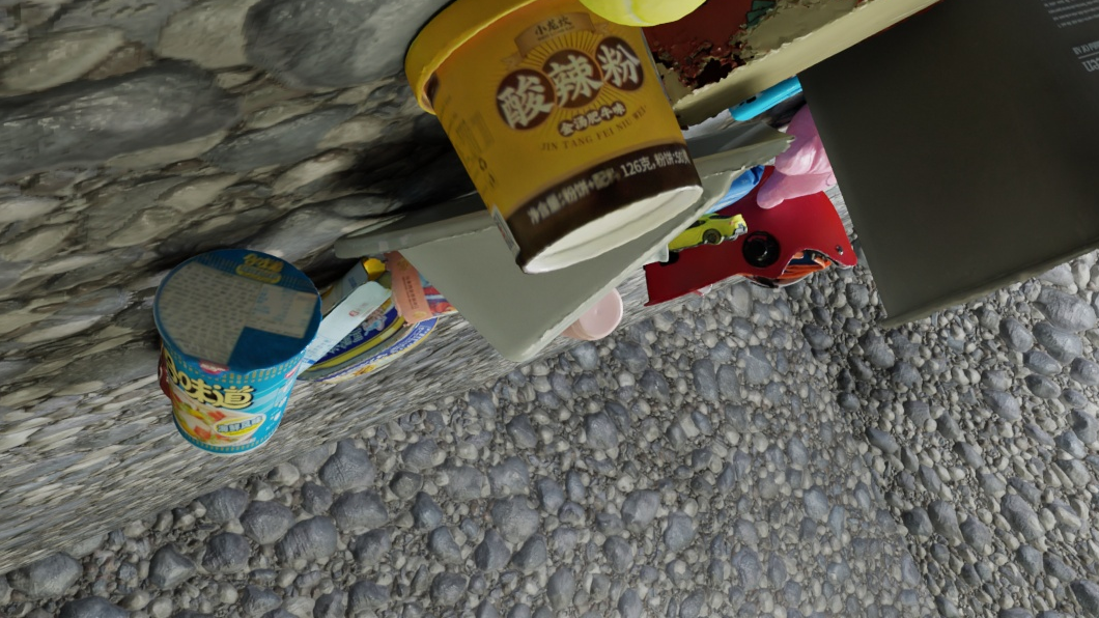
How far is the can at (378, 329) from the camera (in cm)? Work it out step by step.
Edges: (379, 260), (313, 381)
Real size ≈ 12.3 cm
Apparent size = √((379 − 313)² + (381 − 260)²) = 138 px
Focal length ≈ 950 px
Depth = focal length × real size / apparent size = 950 × 12.3 / 138 = 84.7 cm
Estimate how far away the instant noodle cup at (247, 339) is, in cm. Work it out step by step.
Edges: (234, 248), (234, 454)
Real size ≈ 13.1 cm
Apparent size = 454 − 248 = 206 px
Depth = focal length × real size / apparent size = 950 × 13.1 / 206 = 60.4 cm
